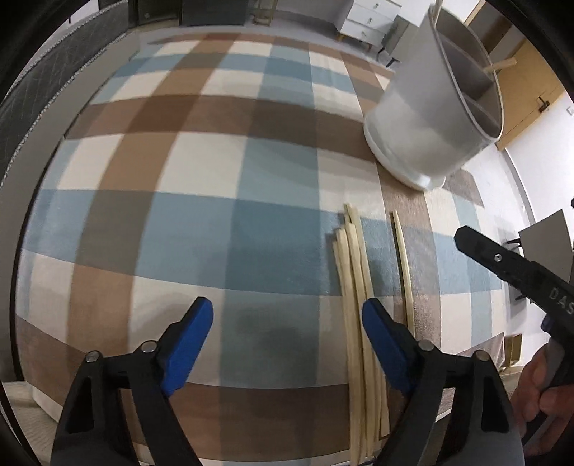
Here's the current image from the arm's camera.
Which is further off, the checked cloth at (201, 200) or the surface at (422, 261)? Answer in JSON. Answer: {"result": "surface at (422, 261)"}
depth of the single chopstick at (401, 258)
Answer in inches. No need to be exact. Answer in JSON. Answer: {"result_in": 7}
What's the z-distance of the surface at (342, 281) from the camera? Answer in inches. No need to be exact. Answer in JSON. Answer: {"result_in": 6}
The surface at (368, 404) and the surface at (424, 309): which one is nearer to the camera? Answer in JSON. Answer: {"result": "surface at (368, 404)"}
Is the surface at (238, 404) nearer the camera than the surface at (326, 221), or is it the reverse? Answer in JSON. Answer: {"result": "surface at (238, 404)"}
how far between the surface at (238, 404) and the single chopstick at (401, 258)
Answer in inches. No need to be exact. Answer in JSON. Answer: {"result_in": 7}
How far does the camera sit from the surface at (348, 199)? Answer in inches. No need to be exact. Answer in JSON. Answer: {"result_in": 7}
